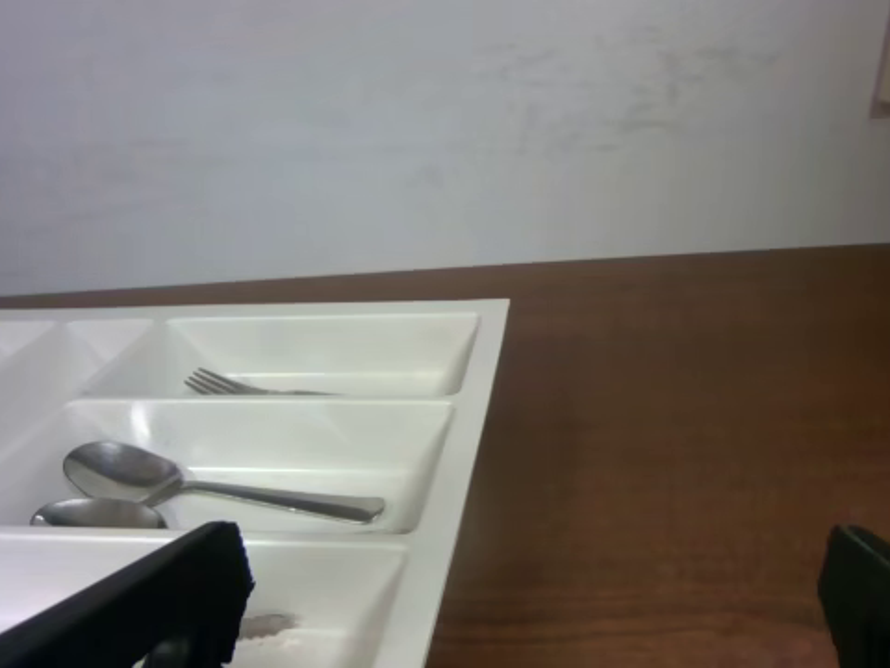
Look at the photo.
<question>Looking at the image, does the tray at (76, 396) sit to the right of the end effector?</question>
<answer>no</answer>
<question>Along the gripper's pointing direction, how far is the fingertip plane from the tray at (76, 396) (millimeters)? No need to be exact.</question>
<answer>246</answer>
